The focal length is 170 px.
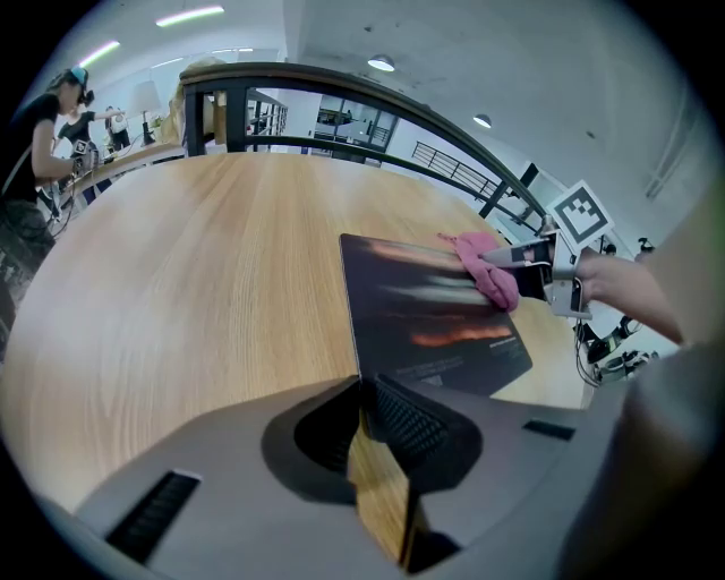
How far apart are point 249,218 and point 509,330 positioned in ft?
1.188

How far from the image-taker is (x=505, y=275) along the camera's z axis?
200mm

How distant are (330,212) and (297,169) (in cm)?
19.5

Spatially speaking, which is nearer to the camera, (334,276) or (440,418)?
(440,418)

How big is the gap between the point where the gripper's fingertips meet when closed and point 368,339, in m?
0.024

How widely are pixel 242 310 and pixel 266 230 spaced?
0.332 feet

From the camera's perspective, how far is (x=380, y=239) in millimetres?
216

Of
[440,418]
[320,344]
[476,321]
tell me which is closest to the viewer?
[440,418]

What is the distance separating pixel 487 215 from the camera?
3.146 feet

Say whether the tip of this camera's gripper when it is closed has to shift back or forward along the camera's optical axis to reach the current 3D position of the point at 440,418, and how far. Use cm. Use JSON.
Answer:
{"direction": "back", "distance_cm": 5.8}

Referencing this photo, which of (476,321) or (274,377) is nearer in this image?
(274,377)

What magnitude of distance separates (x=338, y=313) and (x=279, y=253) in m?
0.084

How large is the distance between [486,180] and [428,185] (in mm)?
5553

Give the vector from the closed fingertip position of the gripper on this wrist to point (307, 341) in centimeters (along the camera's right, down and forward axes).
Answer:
(-4.6, -1.8, 0.4)

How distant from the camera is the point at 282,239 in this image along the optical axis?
167 millimetres

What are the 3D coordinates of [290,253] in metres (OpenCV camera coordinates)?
(-0.070, -0.037, 0.159)

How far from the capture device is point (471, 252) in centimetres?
24.7

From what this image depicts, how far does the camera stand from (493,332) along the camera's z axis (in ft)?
0.571

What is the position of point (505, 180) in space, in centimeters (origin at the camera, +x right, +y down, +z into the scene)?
(89.1, -68.1, 75.7)

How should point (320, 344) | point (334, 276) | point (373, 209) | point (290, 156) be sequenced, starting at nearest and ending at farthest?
1. point (320, 344)
2. point (334, 276)
3. point (373, 209)
4. point (290, 156)

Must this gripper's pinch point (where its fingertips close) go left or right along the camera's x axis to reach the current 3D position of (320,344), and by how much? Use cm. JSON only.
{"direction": "left", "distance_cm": 3.7}

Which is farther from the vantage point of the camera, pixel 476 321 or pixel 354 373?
pixel 476 321

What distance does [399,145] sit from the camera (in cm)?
484.9

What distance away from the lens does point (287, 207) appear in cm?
20.7

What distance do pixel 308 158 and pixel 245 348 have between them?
497 millimetres

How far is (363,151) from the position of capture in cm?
53.9

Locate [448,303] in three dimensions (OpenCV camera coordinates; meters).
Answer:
(0.098, 0.014, 0.180)
